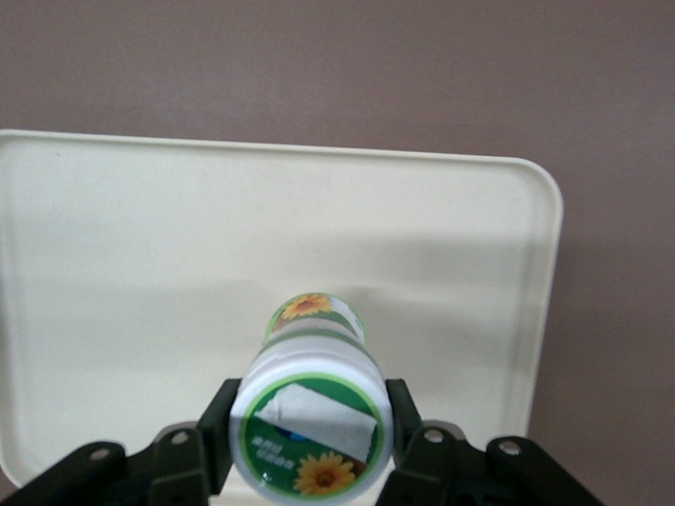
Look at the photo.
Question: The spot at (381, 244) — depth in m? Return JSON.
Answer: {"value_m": 0.273}

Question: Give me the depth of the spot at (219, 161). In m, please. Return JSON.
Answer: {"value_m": 0.266}

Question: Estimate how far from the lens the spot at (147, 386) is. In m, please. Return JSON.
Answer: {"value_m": 0.297}

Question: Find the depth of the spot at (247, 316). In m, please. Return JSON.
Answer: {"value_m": 0.285}

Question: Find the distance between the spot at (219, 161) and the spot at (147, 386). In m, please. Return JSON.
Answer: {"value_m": 0.173}

